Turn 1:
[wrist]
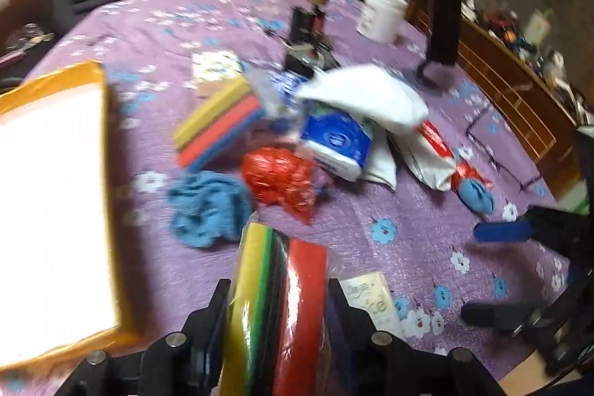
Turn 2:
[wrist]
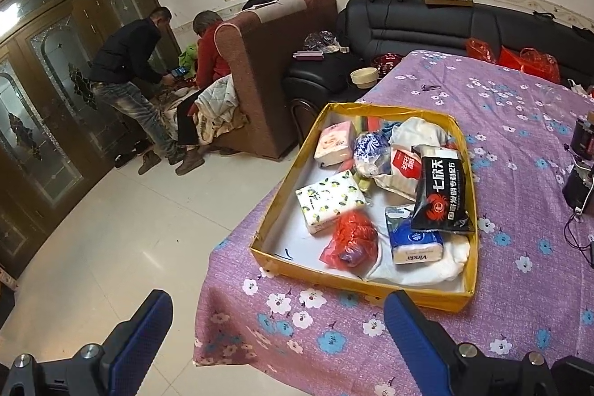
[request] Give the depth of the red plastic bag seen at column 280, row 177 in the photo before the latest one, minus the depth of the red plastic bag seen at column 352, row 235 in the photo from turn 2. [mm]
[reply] -74 millimeters
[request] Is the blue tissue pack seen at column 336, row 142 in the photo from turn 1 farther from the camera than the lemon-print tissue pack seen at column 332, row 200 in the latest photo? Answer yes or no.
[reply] No
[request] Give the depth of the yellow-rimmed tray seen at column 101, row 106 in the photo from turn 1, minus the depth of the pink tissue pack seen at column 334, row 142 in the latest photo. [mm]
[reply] -189 millimeters
